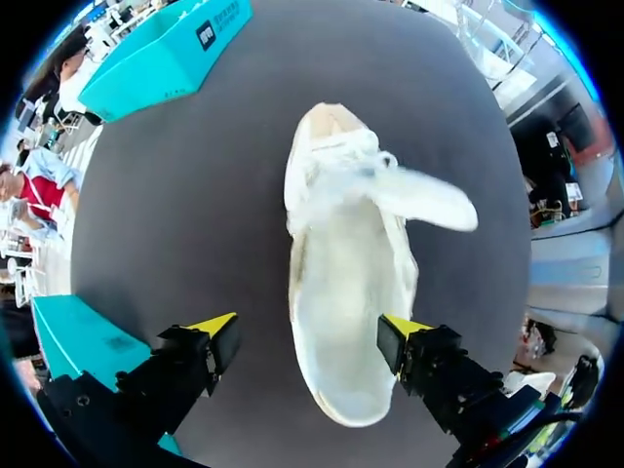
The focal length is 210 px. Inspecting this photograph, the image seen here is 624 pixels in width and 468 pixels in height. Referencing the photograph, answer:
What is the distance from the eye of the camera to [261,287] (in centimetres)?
21.8

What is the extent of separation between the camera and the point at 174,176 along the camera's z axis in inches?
9.19

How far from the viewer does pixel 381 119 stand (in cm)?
23.9

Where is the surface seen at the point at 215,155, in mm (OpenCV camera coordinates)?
(-123, -109, 235)

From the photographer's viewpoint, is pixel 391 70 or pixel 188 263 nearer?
pixel 188 263

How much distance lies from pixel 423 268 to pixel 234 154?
273 mm

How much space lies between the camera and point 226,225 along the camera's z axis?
0.226 metres

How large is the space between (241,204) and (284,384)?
224mm

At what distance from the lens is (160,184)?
0.233 meters

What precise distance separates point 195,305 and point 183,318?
28 mm

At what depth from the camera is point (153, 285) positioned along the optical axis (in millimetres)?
218

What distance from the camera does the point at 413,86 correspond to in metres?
0.248

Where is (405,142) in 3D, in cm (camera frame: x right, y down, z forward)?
(12.9, -13.0, 23.6)

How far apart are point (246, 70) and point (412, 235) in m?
0.366

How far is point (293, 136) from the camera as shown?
0.777ft

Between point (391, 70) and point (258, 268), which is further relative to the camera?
point (391, 70)
